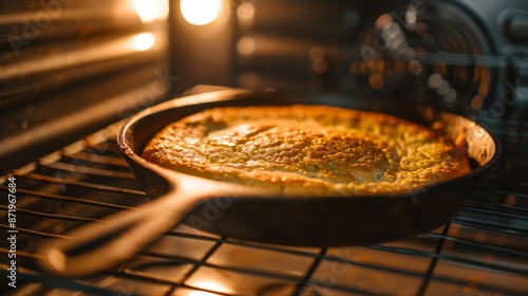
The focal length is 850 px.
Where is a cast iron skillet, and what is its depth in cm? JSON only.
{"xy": [262, 203], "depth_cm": 48.7}
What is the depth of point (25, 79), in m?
0.626
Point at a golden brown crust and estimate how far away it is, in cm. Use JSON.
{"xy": [307, 149], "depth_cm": 60.4}
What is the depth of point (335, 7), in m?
0.812
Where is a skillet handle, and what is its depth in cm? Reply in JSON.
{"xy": [117, 236], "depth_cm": 43.0}
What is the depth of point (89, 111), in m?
0.723
